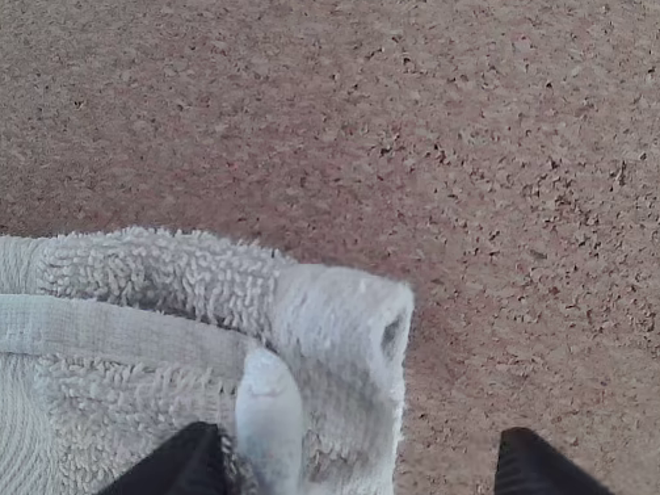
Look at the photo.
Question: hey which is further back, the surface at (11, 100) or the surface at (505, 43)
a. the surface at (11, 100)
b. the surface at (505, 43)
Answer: a

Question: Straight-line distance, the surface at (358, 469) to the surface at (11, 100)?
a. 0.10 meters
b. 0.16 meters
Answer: a

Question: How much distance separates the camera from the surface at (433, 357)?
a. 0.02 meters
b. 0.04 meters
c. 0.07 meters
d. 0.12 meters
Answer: d

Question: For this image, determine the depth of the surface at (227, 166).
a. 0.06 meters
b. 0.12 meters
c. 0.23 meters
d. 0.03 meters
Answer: b

